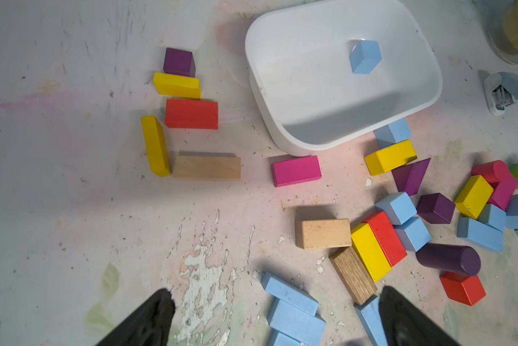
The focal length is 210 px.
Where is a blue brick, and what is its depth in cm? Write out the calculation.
Location: (280, 289)
Opposite edges: (261, 279), (317, 309)
Size in the image = √((317 - 261)² + (309 - 279)²) = 64 px
True size ≈ 6.9 cm
Depth = focal length × true size / size in the image = 210 × 6.9 / 64 = 22.6 cm
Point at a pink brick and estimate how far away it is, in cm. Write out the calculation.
Location: (299, 170)
Opposite edges: (272, 175), (319, 166)
Size in the image = √((319 - 272)² + (175 - 166)²) = 48 px
True size ≈ 6.2 cm
Depth = focal length × true size / size in the image = 210 × 6.2 / 48 = 27.1 cm
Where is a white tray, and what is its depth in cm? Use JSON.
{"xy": [320, 105], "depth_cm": 30.6}
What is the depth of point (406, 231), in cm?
26.5
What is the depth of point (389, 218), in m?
0.278
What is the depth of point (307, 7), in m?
0.266
